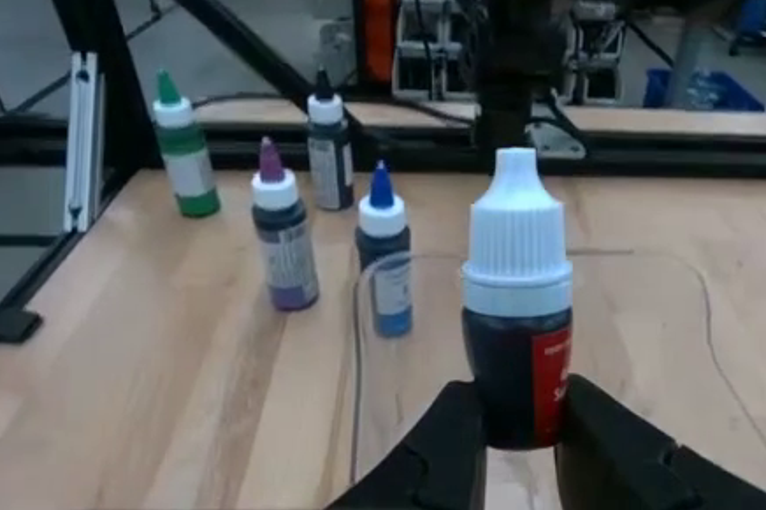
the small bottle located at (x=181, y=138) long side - 11.6 centimetres.
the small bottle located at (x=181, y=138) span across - 3.5 centimetres.
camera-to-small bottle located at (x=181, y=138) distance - 44.6 centimetres.
